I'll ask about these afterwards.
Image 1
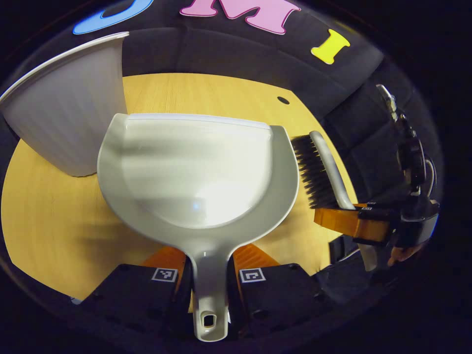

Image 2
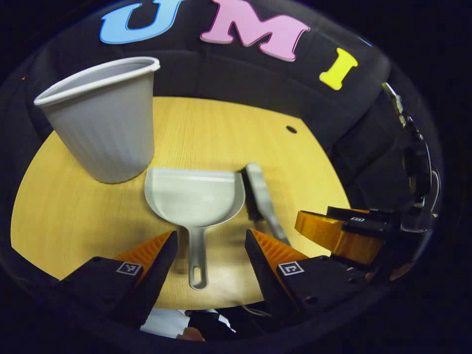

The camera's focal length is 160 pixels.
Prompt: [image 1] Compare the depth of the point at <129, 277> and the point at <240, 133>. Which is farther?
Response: point at <240, 133>

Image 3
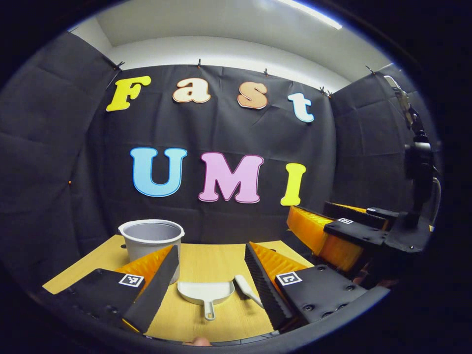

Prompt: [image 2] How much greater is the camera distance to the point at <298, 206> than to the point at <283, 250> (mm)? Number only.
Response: 327

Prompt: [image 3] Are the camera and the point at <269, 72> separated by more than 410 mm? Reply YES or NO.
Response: YES

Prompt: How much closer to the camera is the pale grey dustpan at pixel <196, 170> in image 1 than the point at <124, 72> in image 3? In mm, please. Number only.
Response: 388

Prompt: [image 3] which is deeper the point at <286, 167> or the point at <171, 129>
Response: point at <286, 167>

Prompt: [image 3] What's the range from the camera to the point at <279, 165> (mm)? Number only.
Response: 765

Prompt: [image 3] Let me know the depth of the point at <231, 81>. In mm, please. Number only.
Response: 687

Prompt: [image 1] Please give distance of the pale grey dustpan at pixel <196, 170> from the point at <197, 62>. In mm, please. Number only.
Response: 456

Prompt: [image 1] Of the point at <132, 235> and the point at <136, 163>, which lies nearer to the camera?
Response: point at <136, 163>

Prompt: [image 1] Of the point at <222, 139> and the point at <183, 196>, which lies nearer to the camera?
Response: point at <183, 196>

